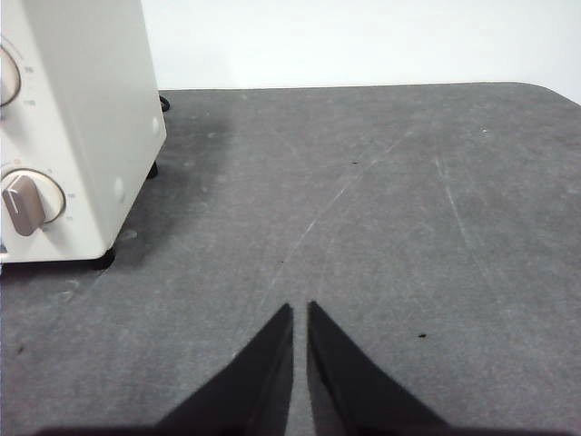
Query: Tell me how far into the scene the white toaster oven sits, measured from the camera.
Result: 24.7cm
